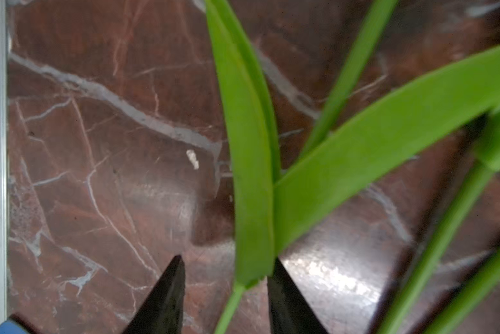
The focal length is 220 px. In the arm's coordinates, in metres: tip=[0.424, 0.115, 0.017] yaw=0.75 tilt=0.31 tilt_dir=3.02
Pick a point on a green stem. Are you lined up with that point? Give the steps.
Green stem: pixel (476, 180)
Going straight down, the gripper lands at: (227, 253)
Error right in the image ≈ 0.086 m
Error up in the image ≈ 0.043 m
Image right, in the arm's axes = (cos(yaw), sin(yaw)) = (cos(0.75), sin(0.75)) = (0.732, 0.682)
Image up, in the arm's axes = (-sin(yaw), cos(yaw)) = (-0.682, 0.732)
Move = error right × image right + error up × image up = 0.086 × (0.732, 0.682) + 0.043 × (-0.682, 0.732) = (0.034, 0.090) m
Target = tip + move = (0.424, 0.115) + (0.034, 0.090) = (0.458, 0.205) m
Distance to move = √(0.034² + 0.090²) = 0.096 m
Lined up (within 0.02 m)? 0.096 ≥ 0.02, so no
